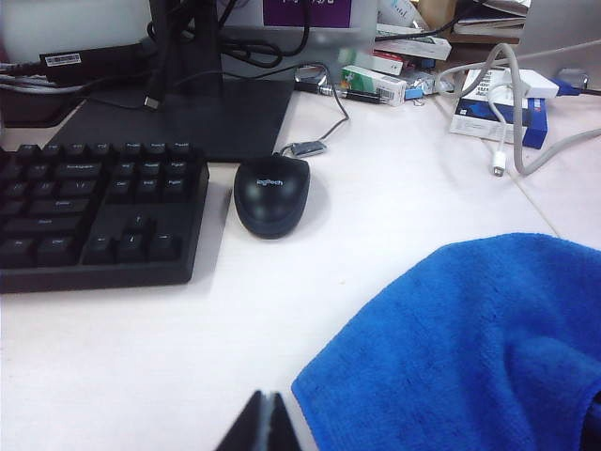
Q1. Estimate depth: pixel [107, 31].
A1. About 56.2 cm.

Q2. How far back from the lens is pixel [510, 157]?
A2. About 44.5 cm.

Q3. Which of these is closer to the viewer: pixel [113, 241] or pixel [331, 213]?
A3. Pixel [113, 241] is closer to the camera.

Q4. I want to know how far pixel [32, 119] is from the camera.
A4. Approximately 48.7 cm.

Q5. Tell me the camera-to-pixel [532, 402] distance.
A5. Depth: 18.7 cm.

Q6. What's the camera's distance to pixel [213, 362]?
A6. It's 24.3 cm away.

